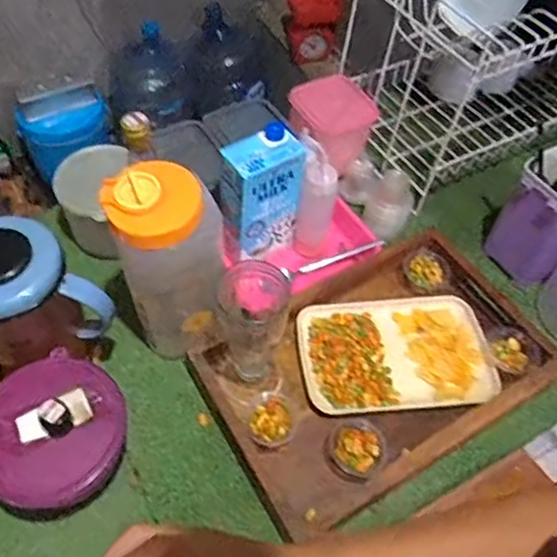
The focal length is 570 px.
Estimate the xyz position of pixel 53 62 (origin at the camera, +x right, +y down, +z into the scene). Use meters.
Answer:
(-0.734, -0.706, 1.753)

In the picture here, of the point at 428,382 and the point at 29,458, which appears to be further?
the point at 428,382

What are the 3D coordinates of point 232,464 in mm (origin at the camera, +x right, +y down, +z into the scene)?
(-55, 215, 674)

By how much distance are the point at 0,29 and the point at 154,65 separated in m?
0.484

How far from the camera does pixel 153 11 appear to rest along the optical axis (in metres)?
1.808

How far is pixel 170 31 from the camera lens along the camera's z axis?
1.920m

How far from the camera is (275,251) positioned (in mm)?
820

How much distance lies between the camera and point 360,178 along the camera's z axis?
886 millimetres

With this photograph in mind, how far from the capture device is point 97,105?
163.8 cm

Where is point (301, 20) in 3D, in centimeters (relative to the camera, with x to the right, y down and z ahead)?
(7.6, -84.5, 180.4)

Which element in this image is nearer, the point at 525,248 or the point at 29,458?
the point at 29,458

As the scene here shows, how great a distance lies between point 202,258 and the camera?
0.621m

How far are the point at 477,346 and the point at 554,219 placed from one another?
191mm

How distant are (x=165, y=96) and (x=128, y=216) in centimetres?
148.1

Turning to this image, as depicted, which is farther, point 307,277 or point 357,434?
point 307,277

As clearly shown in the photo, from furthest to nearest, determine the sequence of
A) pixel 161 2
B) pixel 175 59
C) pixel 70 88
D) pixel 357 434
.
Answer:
1. pixel 175 59
2. pixel 161 2
3. pixel 70 88
4. pixel 357 434

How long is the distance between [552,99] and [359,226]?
473mm

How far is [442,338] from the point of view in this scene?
29.93 inches

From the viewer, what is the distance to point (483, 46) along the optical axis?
0.695 metres

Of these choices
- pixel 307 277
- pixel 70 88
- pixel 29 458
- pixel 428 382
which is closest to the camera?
pixel 29 458

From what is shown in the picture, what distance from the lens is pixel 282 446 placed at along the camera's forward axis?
66.8 centimetres

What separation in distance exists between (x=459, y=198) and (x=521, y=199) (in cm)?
20.9

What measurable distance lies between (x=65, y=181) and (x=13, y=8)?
1265 millimetres
